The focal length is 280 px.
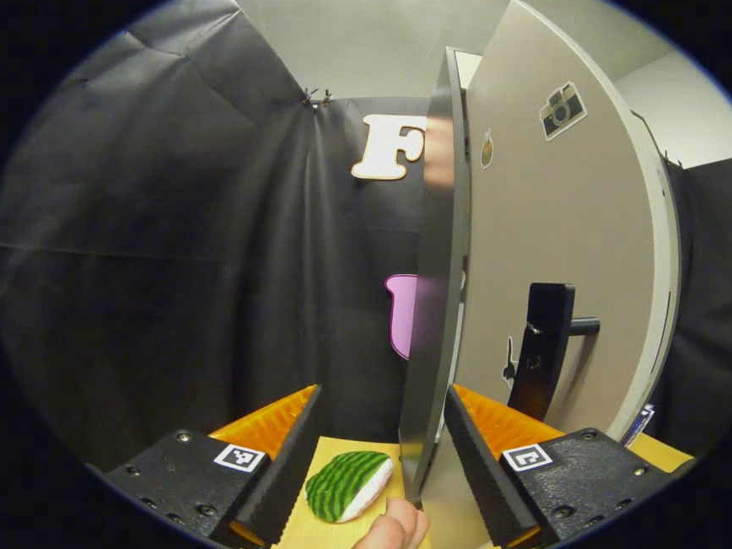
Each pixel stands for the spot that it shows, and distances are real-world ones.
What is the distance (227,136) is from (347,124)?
0.53m

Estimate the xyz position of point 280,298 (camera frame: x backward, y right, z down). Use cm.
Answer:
(-75.1, -24.9, 8.1)

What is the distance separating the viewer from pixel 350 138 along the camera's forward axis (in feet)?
2.69

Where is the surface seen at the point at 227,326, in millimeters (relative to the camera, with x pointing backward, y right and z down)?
(-524, -305, 130)

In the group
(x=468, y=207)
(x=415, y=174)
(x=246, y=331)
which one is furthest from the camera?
(x=415, y=174)

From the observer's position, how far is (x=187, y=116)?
0.30 m

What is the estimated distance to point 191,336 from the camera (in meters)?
0.41

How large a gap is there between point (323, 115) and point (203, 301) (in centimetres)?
82.2

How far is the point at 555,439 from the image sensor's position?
0.06 m

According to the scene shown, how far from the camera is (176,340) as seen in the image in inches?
14.40

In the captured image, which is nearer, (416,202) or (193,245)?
(193,245)

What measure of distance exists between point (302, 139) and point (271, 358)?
2.561 feet

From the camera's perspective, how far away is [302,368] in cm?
82.3

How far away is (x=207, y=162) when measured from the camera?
397mm

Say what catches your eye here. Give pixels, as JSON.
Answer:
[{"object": "black handle", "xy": [541, 347]}, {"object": "wooden table", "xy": [305, 540]}]

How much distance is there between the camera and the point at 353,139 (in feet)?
2.69

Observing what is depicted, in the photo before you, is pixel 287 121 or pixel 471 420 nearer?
pixel 471 420

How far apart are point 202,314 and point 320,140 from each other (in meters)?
0.74
